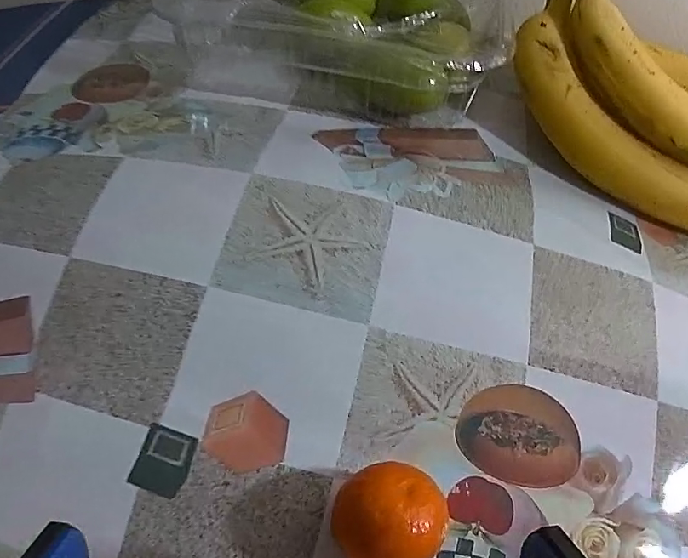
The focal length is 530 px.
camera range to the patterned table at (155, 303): 0.20m.
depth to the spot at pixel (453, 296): 0.21m.
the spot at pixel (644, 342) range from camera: 0.21m.
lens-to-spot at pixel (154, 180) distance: 0.23m.
